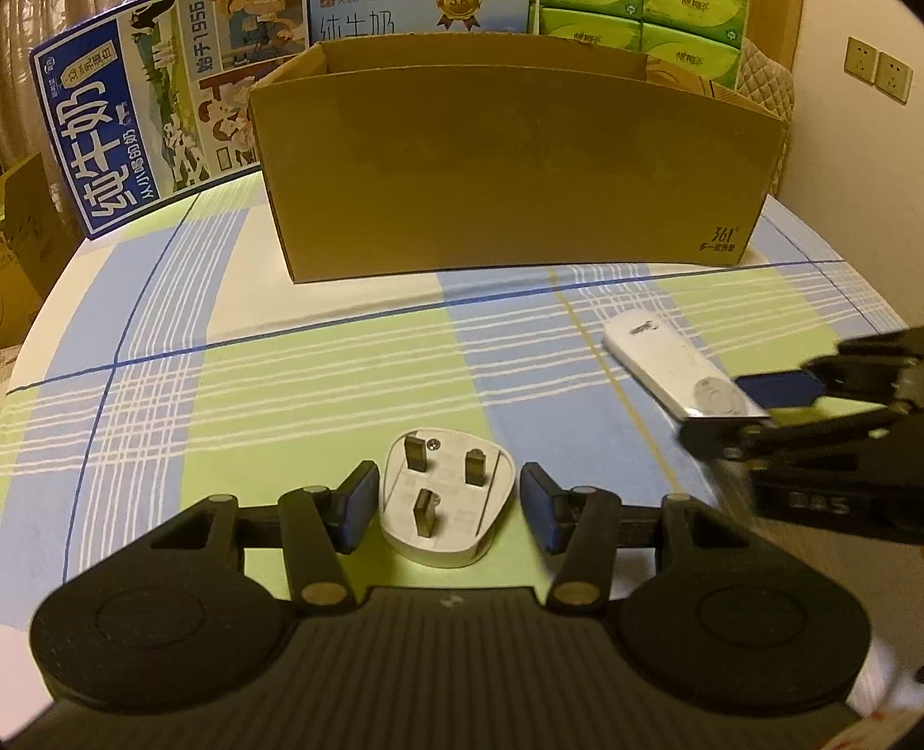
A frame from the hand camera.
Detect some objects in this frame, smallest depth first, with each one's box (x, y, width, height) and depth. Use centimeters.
1. white remote control: [603, 309, 164, 112]; 18.2 cm
2. brown cardboard box: [250, 33, 534, 249]; 19.9 cm
3. blue milk carton box: [305, 0, 224, 43]; 34.4 cm
4. green tissue pack: [640, 23, 100, 67]; 35.0 cm
5. green tissue pack: [540, 7, 102, 44]; 38.2 cm

